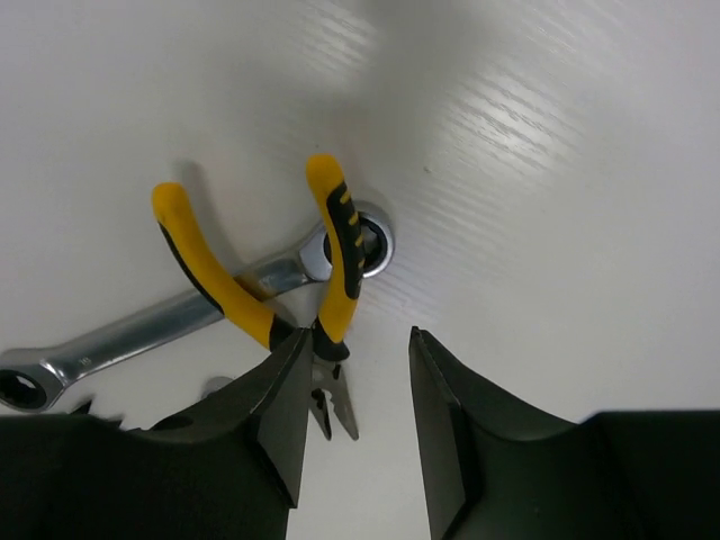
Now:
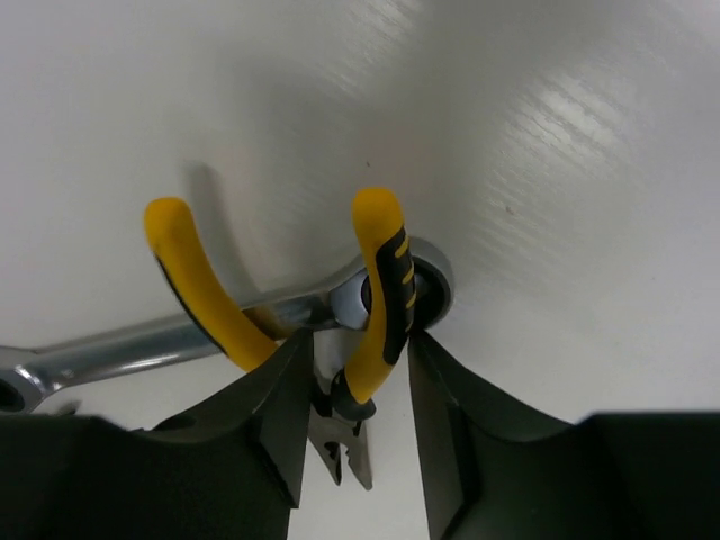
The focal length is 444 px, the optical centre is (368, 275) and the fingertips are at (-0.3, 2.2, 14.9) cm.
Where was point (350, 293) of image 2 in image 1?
[315, 249]
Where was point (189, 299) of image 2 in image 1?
[192, 266]
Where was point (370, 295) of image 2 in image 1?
[329, 244]
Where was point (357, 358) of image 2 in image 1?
[326, 301]
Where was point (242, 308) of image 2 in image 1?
[232, 276]
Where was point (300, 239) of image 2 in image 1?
[272, 213]
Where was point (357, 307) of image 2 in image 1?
[322, 261]
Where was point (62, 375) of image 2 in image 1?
[81, 363]
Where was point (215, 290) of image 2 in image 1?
[211, 260]
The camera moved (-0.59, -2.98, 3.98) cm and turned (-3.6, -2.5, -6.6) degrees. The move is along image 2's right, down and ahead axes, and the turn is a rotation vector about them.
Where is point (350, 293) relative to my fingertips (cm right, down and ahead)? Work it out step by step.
In image 1: (315, 249)
Lens distortion: small
Without the rotation = (315, 249) rotated by (3.6, 2.5, 6.6) degrees = (339, 216)
Parallax in y = 216 − 293 = -77 px
Pixels from centre = 216 − 275 = -59 px
Depth = (focal length × move down − pixels from centre × move ahead) ÷ parallax = (444 × (-2.98) − (-59) × 3.98) ÷ (-77) = (-1323.12 − (-234.82)) ÷ (-77) = -1088.3 ÷ (-77) = 14.1 cm
Right of the camera = (x − centre x) × depth ÷ focal length = (350 − 368) × 14.1 ÷ 444 = -0.6 cm
Down from the camera = (y − centre y) × depth ÷ focal length = (293 − 275) × 14.1 ÷ 444 = 0.6 cm
Offset = (right, down, depth) − fingertips = (-0.6, 0.6, 14.1) − (-0.3, 2.2, 14.9) = (-0.3, -1.6, -0.8) cm
If I closed now, would that point be between the fingertips? maybe
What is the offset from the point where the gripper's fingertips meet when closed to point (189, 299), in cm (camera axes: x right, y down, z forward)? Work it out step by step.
In image 1: (192, 266)
Lens distortion: small
Without the rotation = (192, 266) rotated by (3.6, 2.5, 6.6) degrees = (217, 220)
Parallax in y = 220 − 299 = -79 px
Pixels from centre = 220 − 275 = -55 px
Depth = (focal length × move down − pixels from centre × move ahead) ÷ parallax = (444 × (-2.98) − (-55) × 3.98) ÷ (-79) = (-1323.12 − (-218.9)) ÷ (-79) = -1104.22 ÷ (-79) = 14.0 cm
Right of the camera = (x − centre x) × depth ÷ focal length = (189 − 368) × 14.0 ÷ 444 = -5.6 cm
Down from the camera = (y − centre y) × depth ÷ focal length = (299 − 275) × 14.0 ÷ 444 = 0.8 cm
Offset = (right, down, depth) − fingertips = (-5.6, 0.8, 14.0) − (-0.3, 2.2, 14.9) = (-5.3, -1.4, -0.9) cm
If I closed now, would that point be between the fingertips? no
